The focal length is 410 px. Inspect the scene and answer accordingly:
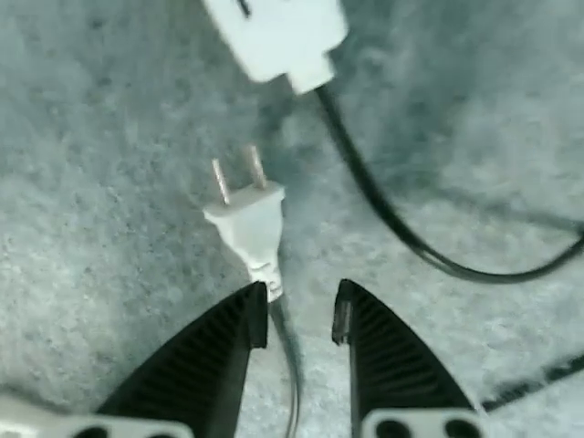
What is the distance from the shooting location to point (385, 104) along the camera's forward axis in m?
0.12

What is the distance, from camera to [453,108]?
126 millimetres

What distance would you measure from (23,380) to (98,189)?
0.09 meters

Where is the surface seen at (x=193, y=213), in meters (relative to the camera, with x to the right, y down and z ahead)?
(-0.036, -0.002, 0.135)

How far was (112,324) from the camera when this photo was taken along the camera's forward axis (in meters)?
0.15

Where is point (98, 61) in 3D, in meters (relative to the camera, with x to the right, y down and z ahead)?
(-0.058, -0.045, 0.118)

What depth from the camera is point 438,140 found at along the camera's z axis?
0.13 m

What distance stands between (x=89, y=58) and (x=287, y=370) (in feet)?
0.41

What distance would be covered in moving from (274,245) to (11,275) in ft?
0.30

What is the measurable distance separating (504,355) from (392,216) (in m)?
0.08

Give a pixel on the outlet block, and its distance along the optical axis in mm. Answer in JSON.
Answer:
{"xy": [275, 37], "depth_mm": 100}

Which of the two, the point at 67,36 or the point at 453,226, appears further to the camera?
the point at 453,226

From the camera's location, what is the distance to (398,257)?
144 millimetres

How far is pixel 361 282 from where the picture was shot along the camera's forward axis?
0.482 ft

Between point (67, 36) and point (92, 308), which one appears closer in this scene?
point (67, 36)

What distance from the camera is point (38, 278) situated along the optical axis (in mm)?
141

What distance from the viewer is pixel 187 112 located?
12.4cm

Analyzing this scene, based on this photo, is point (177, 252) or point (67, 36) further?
point (177, 252)
